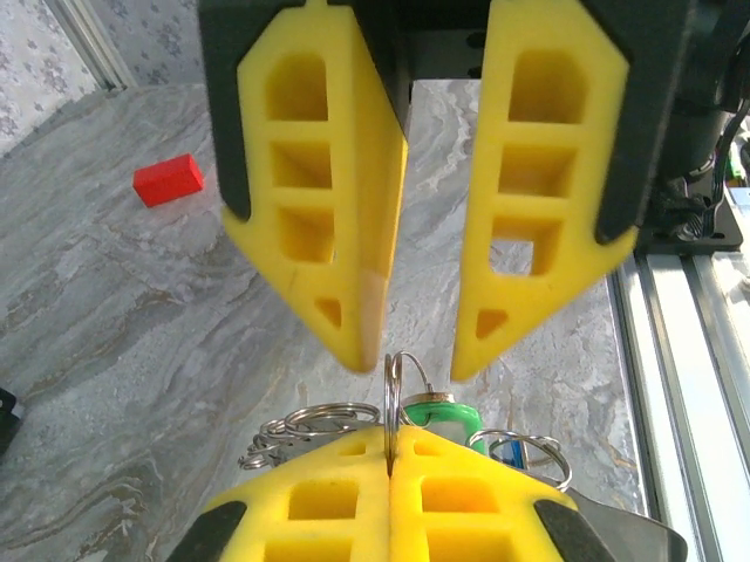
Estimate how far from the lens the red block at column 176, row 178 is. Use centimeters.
It's roughly 46.1 centimeters from the lens.
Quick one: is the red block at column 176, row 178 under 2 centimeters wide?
no
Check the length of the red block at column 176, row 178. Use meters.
0.065 meters end to end.
